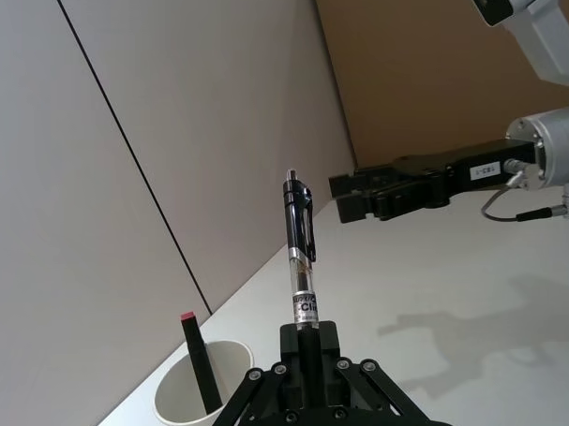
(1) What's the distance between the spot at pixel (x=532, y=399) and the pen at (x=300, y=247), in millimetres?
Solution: 288
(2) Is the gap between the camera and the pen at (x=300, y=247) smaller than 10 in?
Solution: yes
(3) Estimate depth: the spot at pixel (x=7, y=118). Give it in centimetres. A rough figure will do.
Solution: 37
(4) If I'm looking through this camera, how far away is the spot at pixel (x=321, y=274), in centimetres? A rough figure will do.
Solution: 58
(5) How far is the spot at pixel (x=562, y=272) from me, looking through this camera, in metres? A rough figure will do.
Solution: 0.45
